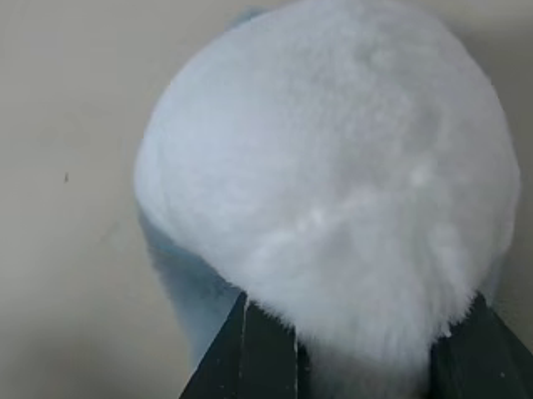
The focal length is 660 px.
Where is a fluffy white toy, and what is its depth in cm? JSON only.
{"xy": [328, 159], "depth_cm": 7.1}
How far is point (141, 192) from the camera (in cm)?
9.3
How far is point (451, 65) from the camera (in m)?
0.08
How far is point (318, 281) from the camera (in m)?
0.07
